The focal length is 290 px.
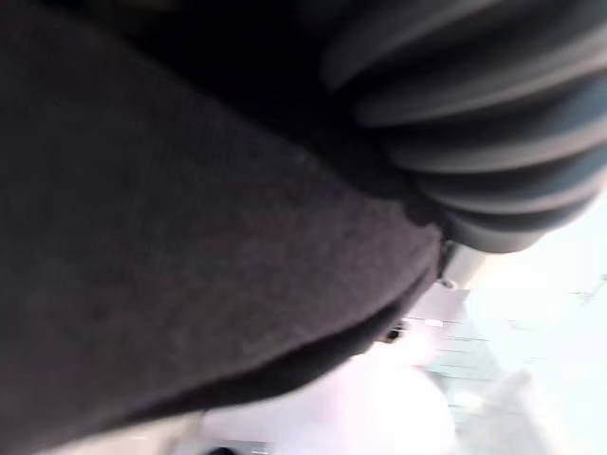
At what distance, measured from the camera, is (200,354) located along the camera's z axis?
7.1 centimetres

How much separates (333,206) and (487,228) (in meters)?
0.046

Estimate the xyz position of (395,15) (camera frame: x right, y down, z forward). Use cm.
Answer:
(1.5, -3.9, 5.1)

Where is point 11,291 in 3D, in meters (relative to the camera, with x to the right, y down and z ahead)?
(-0.057, 0.010, 0.054)

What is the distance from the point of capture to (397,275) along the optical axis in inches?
3.68

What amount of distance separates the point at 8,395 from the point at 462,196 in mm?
108

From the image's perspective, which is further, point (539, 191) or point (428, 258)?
point (428, 258)

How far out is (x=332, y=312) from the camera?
0.280 feet

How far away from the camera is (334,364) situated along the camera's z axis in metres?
0.092

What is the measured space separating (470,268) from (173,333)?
10.4 centimetres

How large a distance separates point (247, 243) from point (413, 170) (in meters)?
0.046

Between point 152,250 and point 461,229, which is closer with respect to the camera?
point 152,250

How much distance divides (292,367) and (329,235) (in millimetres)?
41

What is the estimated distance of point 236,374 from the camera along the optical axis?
7.8 cm

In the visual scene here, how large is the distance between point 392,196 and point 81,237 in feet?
0.248

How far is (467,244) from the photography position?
9.6cm

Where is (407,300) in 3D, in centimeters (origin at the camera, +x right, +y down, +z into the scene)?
(3.4, 2.3, 10.1)

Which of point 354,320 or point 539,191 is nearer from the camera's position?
point 539,191

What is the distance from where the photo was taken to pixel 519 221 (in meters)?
0.078

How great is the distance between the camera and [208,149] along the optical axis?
0.063 m

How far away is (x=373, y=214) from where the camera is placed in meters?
0.084
